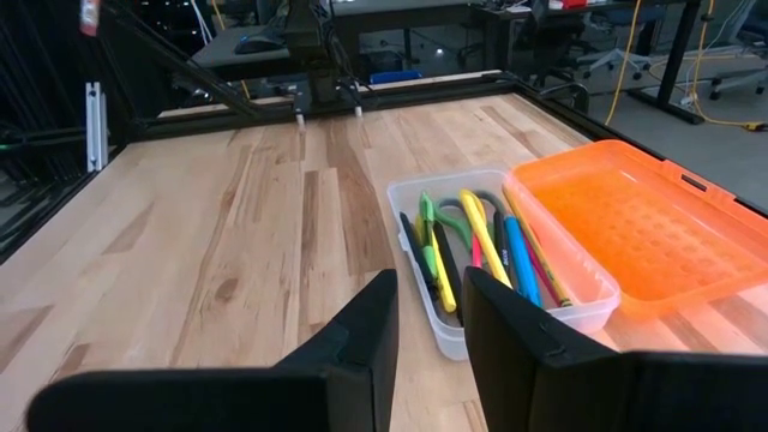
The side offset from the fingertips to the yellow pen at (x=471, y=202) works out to 6.6 centimeters right.
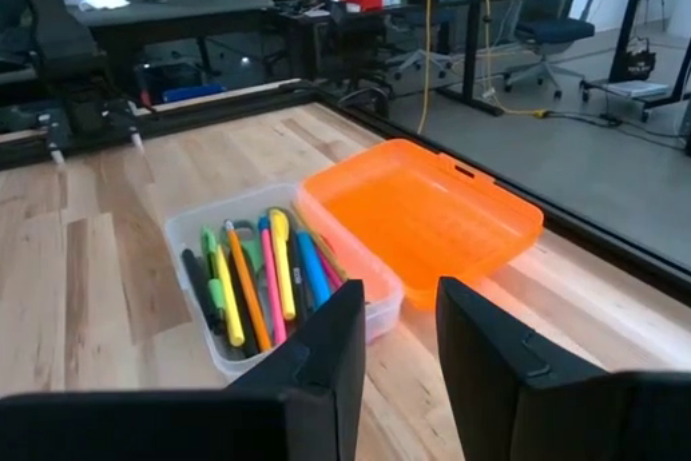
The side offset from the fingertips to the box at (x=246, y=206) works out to 11.7 centimeters left.
